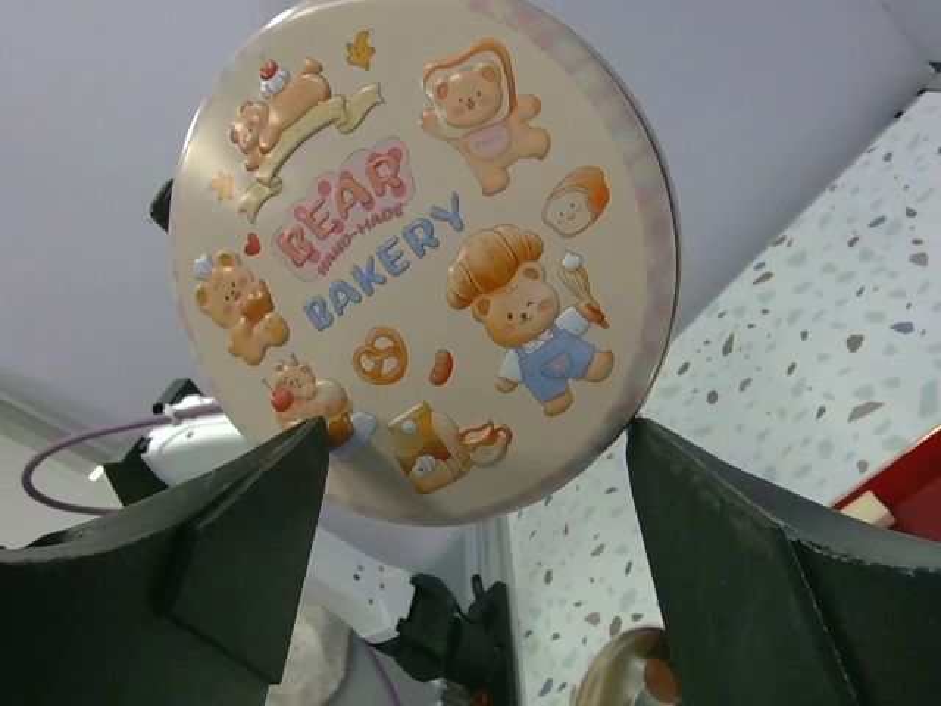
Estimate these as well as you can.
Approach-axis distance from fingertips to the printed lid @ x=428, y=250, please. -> 1.9 centimetres
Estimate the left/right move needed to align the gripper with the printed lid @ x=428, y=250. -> 1.0 centimetres to the left
